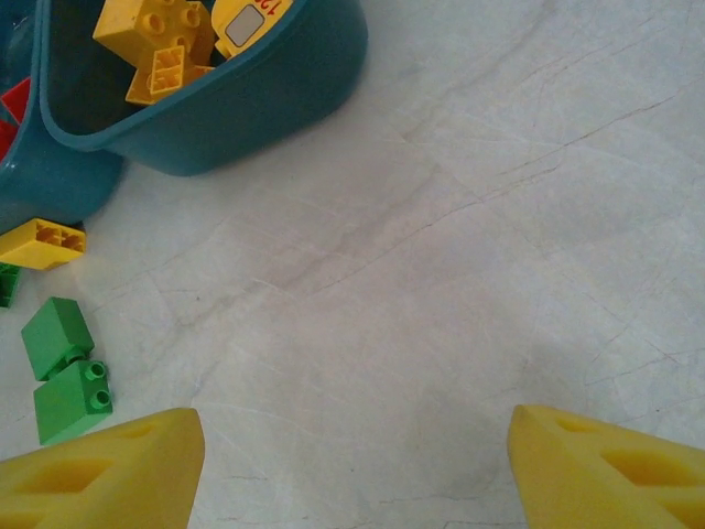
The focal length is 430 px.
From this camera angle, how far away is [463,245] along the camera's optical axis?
174mm

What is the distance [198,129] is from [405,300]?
11.7 centimetres

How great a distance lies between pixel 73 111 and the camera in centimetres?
21.6

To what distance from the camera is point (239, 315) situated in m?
0.212

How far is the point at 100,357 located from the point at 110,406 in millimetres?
30

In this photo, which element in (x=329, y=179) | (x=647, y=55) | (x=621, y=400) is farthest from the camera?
(x=329, y=179)

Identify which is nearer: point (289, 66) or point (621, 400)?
point (621, 400)

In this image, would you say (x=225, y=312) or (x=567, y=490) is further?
(x=225, y=312)

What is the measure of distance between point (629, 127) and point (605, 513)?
14.6 centimetres

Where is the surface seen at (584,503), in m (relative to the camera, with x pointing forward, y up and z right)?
(0.065, -0.036, 0.036)

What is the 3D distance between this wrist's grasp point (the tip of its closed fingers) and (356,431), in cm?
8.8

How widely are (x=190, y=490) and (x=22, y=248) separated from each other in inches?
9.28

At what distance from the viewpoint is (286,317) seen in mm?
200

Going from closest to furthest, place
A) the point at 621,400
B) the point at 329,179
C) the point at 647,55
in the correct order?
the point at 621,400, the point at 647,55, the point at 329,179

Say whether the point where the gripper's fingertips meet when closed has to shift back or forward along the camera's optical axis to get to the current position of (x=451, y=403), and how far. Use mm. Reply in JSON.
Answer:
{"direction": "forward", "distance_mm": 69}

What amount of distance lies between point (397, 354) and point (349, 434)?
0.038 metres

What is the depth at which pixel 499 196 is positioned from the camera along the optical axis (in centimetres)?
17.2

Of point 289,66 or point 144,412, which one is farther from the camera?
point 144,412

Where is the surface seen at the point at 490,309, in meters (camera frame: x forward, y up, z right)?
(0.163, -0.016, 0.054)

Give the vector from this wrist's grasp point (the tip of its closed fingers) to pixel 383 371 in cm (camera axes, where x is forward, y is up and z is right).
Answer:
(8.2, -0.8, 1.3)

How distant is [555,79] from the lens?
0.173 m

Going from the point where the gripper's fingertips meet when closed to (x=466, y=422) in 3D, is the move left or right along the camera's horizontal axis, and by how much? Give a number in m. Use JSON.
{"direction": "right", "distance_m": 0.042}

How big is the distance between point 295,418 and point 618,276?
5.40 inches

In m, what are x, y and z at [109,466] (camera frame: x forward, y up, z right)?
(0.067, -0.031, -0.037)

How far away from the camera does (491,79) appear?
18.5cm

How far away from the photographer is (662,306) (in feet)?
0.462

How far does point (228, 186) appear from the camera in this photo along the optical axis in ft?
0.769
